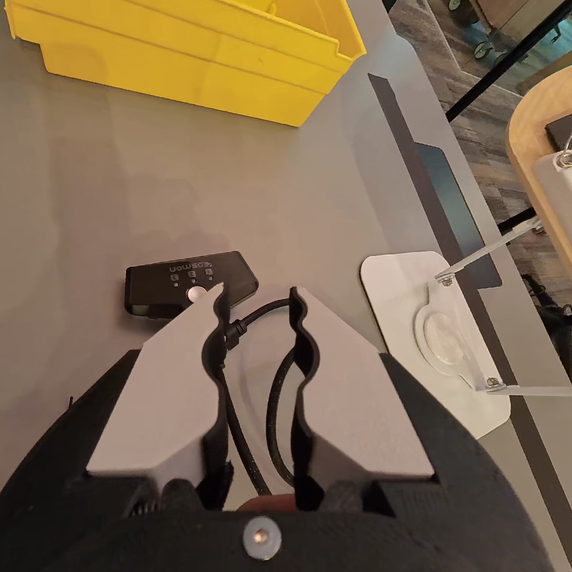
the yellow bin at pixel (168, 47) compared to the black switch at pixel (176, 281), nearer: The black switch
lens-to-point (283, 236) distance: 0.34 m
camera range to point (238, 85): 0.34 m
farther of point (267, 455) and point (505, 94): Point (505, 94)
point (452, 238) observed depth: 0.50 m
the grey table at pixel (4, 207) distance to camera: 0.22 m
